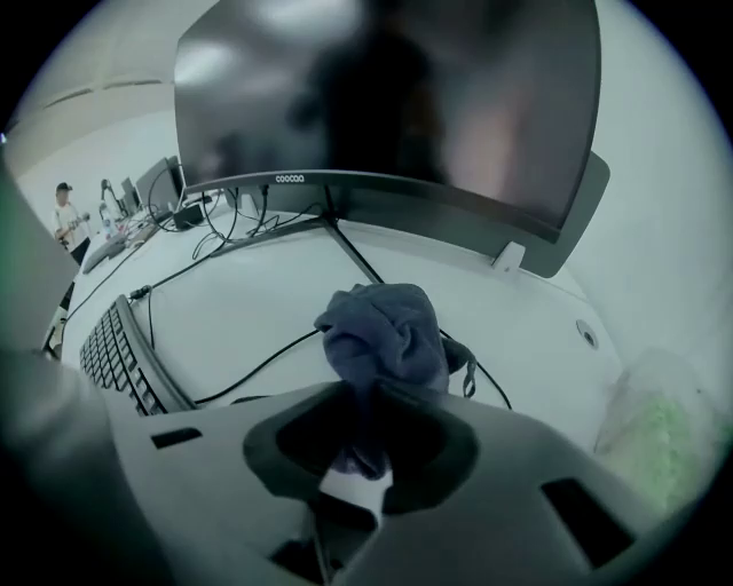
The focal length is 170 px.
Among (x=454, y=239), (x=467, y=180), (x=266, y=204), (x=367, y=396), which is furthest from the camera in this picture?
(x=454, y=239)

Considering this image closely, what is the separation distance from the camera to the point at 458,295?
205 mm

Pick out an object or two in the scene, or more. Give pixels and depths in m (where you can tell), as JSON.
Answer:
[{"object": "white desk", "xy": [263, 298], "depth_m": 0.184}, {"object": "crumpled dark blue cloth", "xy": [384, 332]}, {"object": "curved monitor", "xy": [389, 104]}]

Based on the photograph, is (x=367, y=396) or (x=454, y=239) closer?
(x=367, y=396)

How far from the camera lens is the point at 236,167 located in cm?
18.1

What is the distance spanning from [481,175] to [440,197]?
0.145 feet

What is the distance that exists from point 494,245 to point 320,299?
0.292 meters

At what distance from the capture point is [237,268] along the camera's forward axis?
0.724 ft

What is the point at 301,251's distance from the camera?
252 mm

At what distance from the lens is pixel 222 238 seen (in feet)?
0.908

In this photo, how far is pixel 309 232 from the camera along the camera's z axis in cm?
29.5

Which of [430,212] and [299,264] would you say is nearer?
[299,264]

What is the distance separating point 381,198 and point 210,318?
30.2cm

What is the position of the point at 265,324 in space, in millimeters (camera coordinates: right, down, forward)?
(-101, 29, 159)

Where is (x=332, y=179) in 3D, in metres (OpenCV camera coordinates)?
(-0.035, -0.127, 0.165)

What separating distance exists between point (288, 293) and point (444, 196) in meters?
0.196

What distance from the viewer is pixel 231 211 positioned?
41.6cm

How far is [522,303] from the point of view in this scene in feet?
0.663
